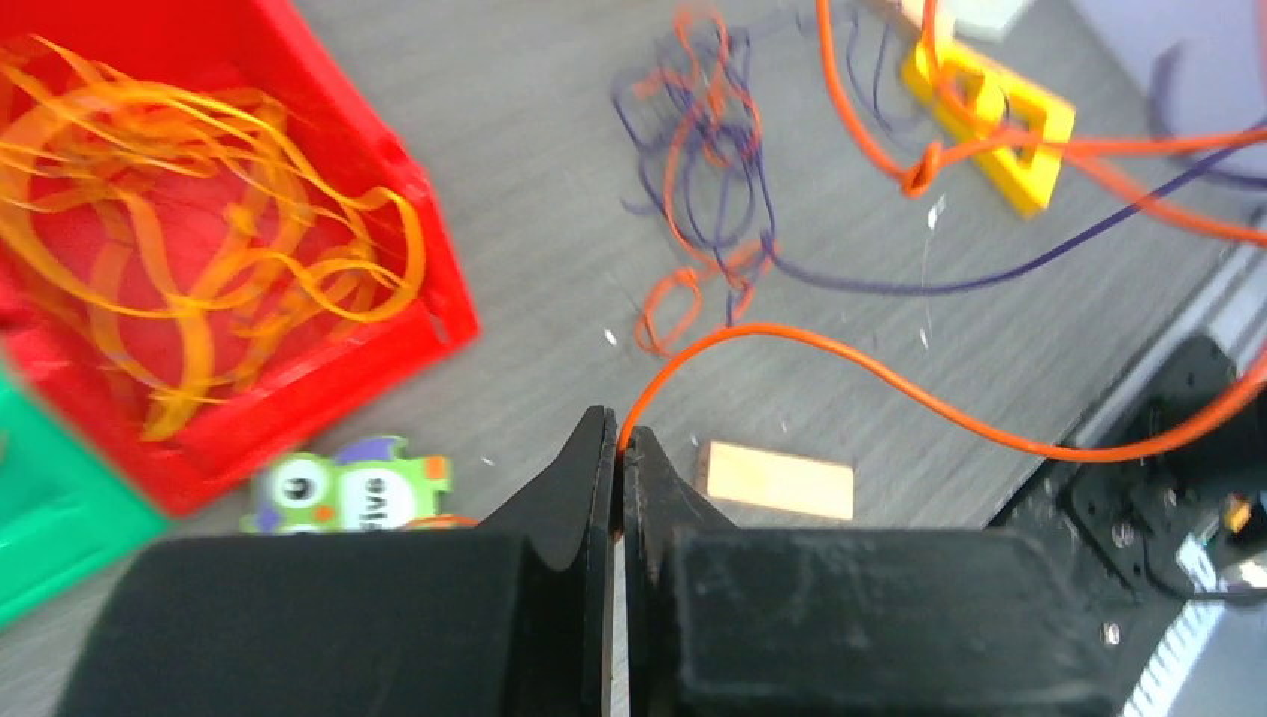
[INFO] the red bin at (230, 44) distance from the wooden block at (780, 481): 12 inches
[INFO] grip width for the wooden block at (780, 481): 1 inch
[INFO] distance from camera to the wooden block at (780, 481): 12 inches
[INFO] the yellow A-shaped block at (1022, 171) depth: 16 inches
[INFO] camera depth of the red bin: 10 inches
